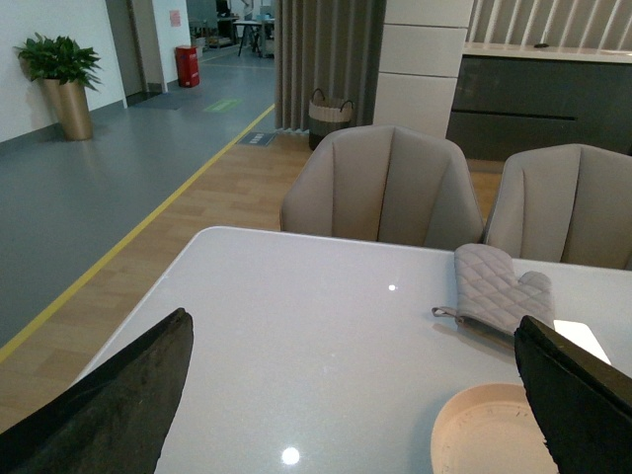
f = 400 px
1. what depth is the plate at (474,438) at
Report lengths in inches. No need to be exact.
17 inches
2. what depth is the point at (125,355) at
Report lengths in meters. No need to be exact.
0.08 meters
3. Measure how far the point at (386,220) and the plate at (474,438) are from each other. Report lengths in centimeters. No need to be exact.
57 centimeters
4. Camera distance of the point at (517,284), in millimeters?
645 millimeters
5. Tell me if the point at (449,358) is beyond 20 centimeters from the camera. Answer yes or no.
Yes
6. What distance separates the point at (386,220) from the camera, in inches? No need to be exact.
37 inches
